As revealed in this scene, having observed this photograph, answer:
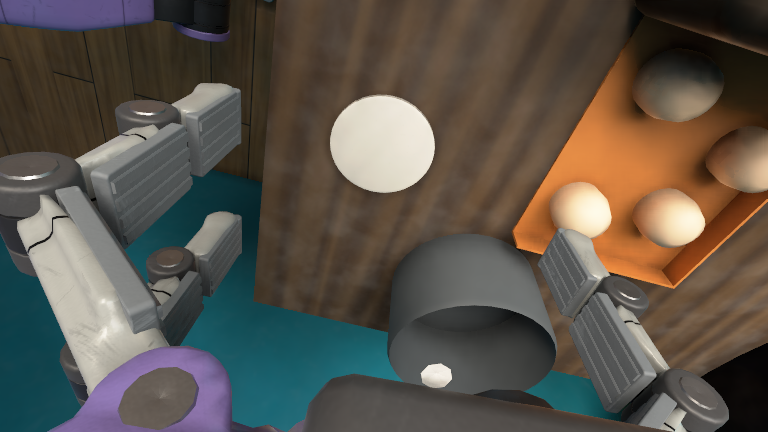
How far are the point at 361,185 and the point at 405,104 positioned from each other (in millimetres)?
105

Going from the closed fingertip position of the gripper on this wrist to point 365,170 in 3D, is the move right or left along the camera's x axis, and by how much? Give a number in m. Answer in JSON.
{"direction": "left", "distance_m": 0.026}

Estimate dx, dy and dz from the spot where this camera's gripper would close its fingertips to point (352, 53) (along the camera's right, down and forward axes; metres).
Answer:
(-0.035, -0.149, 0.190)

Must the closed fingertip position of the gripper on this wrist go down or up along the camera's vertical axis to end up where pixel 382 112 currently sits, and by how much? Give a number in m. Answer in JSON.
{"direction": "up", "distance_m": 0.101}

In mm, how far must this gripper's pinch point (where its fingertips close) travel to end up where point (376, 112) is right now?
238

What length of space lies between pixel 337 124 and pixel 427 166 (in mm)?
104

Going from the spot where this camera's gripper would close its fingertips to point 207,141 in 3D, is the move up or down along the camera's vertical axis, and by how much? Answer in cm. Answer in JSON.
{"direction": "up", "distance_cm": 2.1}

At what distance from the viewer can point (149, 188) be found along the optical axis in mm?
88

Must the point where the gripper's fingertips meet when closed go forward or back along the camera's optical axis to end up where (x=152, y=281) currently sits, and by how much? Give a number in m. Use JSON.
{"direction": "back", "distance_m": 0.027}

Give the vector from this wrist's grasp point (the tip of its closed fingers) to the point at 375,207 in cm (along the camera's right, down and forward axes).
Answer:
(-1.6, -0.9, 29.0)

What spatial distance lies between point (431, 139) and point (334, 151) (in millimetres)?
103

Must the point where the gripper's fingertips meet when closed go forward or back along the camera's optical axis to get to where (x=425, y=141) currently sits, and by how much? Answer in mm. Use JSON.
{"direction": "forward", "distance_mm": 229}

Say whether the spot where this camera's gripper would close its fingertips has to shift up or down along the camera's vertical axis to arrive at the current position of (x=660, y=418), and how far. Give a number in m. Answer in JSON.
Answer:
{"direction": "down", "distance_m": 0.048}

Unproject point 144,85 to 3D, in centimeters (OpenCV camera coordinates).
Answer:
(-78.9, -43.0, 123.1)

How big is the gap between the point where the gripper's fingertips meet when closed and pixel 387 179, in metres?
0.262

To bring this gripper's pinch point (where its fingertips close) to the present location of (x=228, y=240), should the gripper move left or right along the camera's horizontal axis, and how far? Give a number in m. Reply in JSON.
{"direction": "left", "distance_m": 0.068}

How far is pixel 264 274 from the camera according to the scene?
0.527 meters

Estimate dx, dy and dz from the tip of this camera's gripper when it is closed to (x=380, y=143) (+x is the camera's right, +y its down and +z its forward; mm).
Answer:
(-10, -74, 235)

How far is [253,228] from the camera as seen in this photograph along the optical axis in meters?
1.214

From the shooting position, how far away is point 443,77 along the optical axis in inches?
13.81
